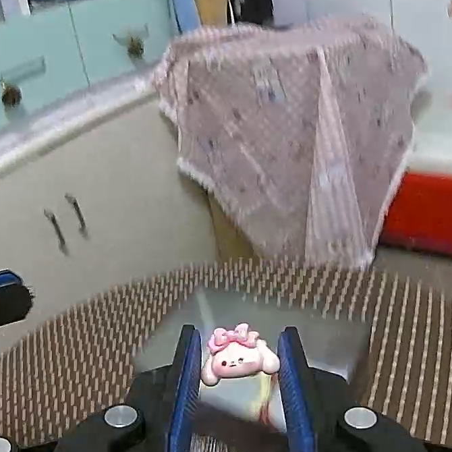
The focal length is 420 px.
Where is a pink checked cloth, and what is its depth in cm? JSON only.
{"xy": [296, 126], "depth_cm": 99.0}
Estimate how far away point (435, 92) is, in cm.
140.7
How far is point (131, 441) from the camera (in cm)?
7.0
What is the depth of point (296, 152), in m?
1.020
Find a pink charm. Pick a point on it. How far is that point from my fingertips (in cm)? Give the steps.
Where the fingertips would meet: at (238, 351), depth ≈ 12.9 cm
Pink charm: at (239, 351), depth ≈ 12.4 cm
Ahead = object depth - fingertip depth = 12.4 - 12.9 = -0.5 cm
Right of the fingertips ≈ 0.0 cm
Down from the fingertips ≈ -0.1 cm
Total distance = √(ahead² + right² + down²) = √((-0.5)² + 0.0² + (-0.1)²) = 0.5 cm
